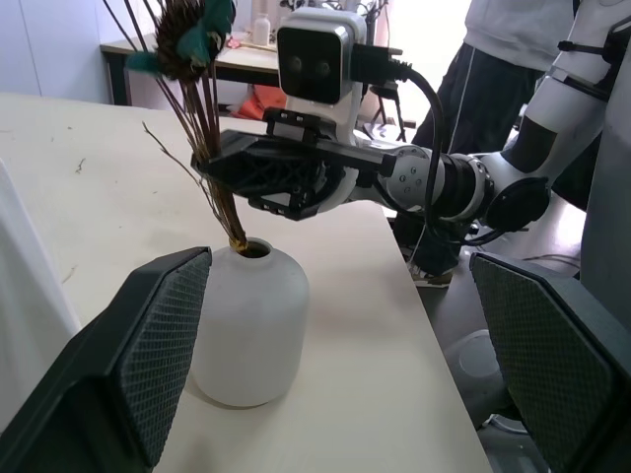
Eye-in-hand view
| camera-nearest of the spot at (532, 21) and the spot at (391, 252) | The spot at (391, 252) |
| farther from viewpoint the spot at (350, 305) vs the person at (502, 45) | The person at (502, 45) |
